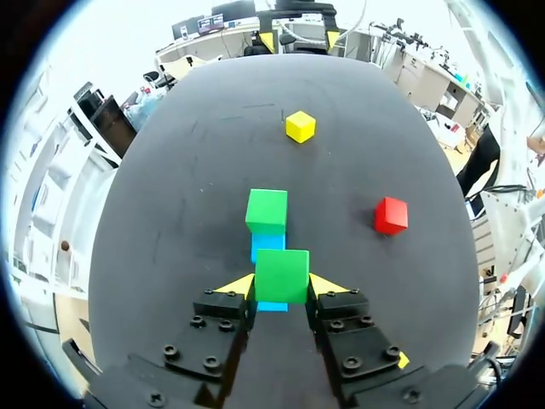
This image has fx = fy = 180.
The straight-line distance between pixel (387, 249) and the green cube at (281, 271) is 152 millimeters.
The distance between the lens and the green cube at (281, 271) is 92 millimeters.
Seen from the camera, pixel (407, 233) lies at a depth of 184 millimeters.
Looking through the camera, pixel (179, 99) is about 344 millimeters away.
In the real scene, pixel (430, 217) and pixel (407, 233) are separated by 57 millimeters, point to point.
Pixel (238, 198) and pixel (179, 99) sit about 366 millimeters from each other.
